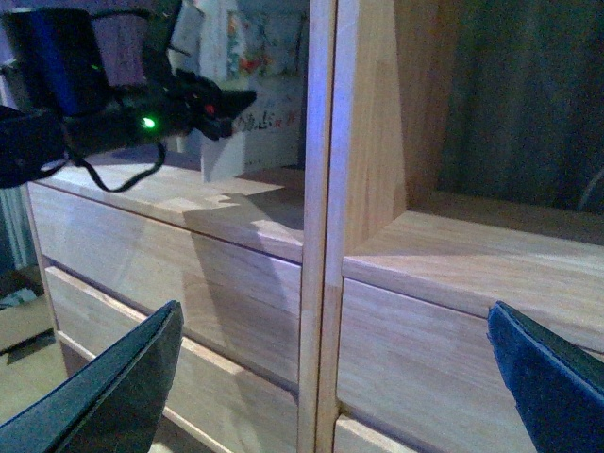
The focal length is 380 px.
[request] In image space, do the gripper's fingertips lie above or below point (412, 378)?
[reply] In the picture, the gripper's fingertips are above point (412, 378).
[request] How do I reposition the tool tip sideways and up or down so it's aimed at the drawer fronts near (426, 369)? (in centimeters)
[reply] The planar move that aligns the end effector with the drawer fronts near (426, 369) is 9.9 cm to the right and 19.7 cm down.
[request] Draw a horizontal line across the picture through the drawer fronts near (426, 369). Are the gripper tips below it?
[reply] No.
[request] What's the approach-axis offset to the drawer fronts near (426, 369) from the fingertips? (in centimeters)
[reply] The axial distance from the jaws to the drawer fronts near (426, 369) is 14.5 cm.
